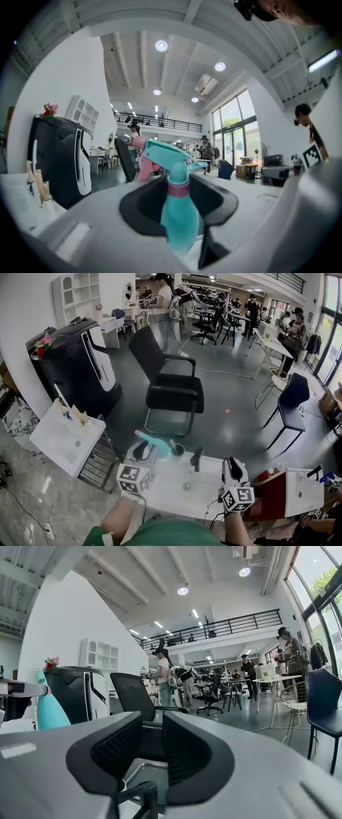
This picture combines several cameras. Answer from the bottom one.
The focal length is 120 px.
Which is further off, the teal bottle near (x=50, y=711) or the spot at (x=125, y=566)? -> spot at (x=125, y=566)
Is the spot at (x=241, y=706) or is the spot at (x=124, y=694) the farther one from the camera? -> spot at (x=241, y=706)
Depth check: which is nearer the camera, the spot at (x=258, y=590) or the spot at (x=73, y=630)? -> spot at (x=73, y=630)
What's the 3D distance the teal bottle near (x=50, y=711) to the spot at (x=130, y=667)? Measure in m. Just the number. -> 3.55
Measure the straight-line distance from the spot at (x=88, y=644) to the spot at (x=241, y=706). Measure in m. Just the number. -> 4.00
